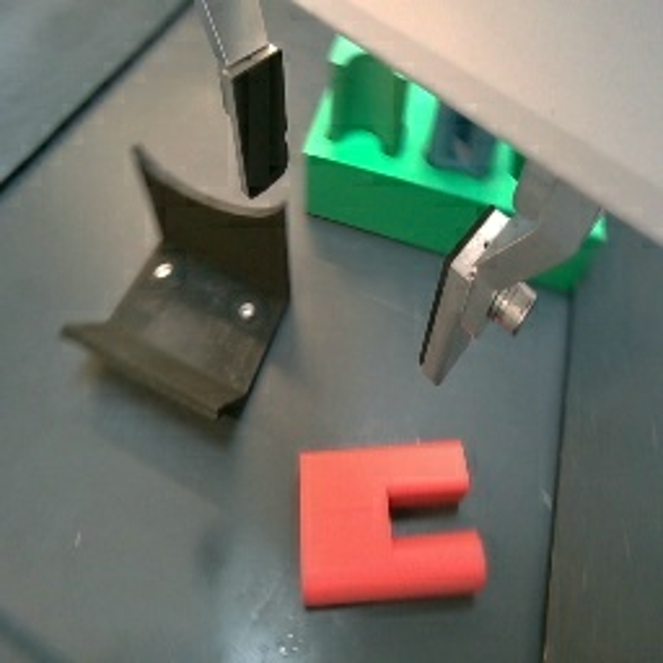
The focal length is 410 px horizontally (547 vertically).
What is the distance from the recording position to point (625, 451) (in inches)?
9.20

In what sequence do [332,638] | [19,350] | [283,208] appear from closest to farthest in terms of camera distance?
[332,638]
[283,208]
[19,350]

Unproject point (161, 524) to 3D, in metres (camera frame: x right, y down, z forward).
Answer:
(-0.100, 0.089, 0.248)

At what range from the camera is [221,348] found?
294 millimetres

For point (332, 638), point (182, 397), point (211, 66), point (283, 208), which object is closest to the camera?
point (332, 638)

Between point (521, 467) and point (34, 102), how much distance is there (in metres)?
0.495

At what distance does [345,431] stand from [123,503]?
146 millimetres

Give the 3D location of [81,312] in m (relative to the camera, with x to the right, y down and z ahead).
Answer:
(-0.191, -0.012, 0.316)

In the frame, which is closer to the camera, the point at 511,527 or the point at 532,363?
the point at 511,527

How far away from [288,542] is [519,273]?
19.4 centimetres

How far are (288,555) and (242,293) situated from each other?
15.0cm

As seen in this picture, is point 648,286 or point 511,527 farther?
point 648,286

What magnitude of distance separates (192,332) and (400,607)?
19.7 cm

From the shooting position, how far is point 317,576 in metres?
0.215

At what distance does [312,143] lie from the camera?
33.0 centimetres

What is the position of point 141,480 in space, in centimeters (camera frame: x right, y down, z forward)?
(-11.8, 7.2, 25.9)

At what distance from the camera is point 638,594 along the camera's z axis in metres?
0.197

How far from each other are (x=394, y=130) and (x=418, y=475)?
194 mm

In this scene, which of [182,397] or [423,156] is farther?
[423,156]

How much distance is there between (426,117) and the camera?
347 mm

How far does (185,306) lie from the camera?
31.0 centimetres

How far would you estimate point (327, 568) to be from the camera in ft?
0.709

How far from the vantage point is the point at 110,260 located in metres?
0.339
